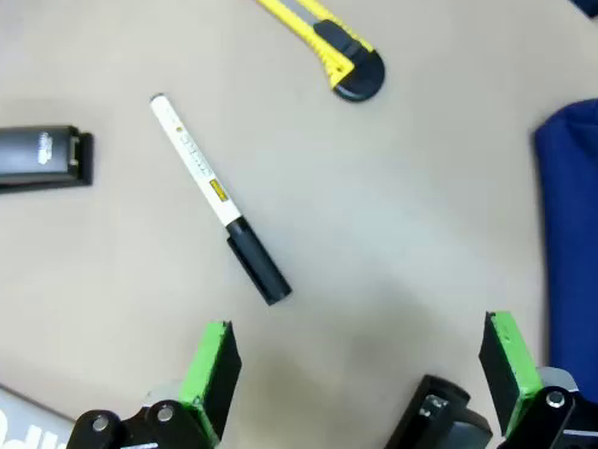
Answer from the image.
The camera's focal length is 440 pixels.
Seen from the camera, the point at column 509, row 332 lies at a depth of 11 cm.
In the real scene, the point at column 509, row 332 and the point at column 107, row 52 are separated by 27 cm, point to point.
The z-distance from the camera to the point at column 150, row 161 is 25 cm.
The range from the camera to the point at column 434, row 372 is 24 cm.
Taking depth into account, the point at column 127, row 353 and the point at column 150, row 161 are 11 cm apart.
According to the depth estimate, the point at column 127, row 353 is 24 cm from the camera.
